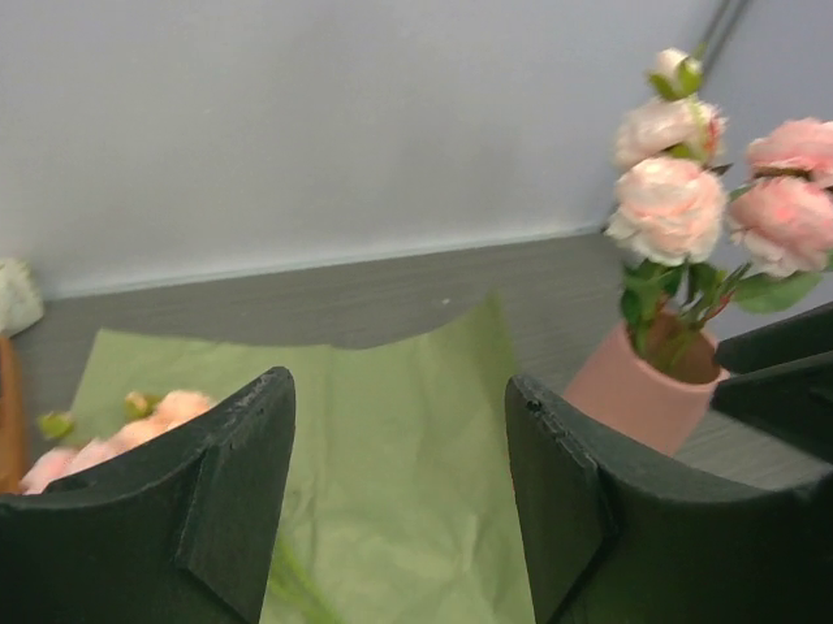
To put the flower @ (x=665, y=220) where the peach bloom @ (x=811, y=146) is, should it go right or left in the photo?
right

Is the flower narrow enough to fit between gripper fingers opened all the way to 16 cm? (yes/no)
yes

